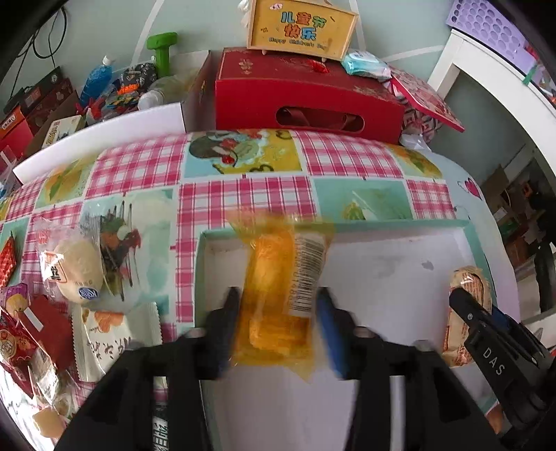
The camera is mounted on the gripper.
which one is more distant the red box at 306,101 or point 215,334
the red box at 306,101

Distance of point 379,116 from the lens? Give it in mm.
approx. 299 mm

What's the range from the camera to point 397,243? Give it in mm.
approx. 184 mm

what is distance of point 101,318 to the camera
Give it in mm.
approx. 111 mm

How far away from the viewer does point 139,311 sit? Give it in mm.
approx. 126 mm

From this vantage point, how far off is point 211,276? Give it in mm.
approx. 155 mm

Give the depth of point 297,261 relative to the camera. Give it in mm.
approx. 99 mm

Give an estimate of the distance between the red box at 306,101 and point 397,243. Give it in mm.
approx. 241 mm

